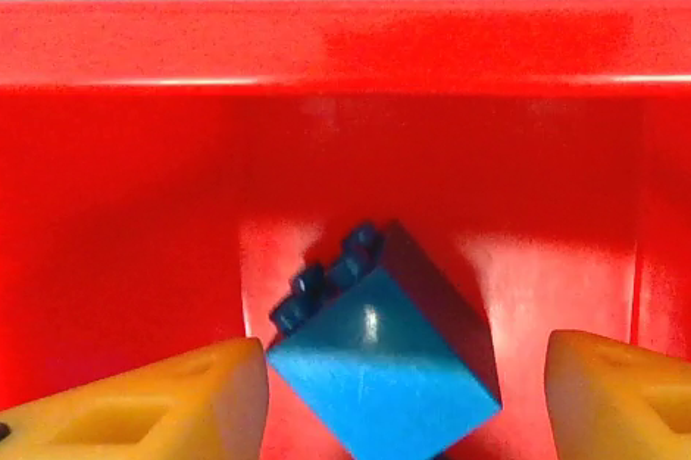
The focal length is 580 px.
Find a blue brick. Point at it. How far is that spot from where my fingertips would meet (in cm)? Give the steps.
Where the fingertips would meet: at (406, 363), depth: about 9.3 cm
Blue brick: at (390, 365), depth: about 12.2 cm
Forward = object depth - fingertip depth = 12.2 - 9.3 = 2.9 cm
Right of the fingertips: about -0.3 cm
Down from the fingertips: about 1.1 cm
Total distance = sqrt(forward^2 + right^2 + down^2) = sqrt(2.9^2 + (-0.3)^2 + 1.1^2) = 3.1 cm
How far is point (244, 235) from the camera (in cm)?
17.4
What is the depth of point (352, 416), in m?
0.12
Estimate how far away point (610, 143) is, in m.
0.16
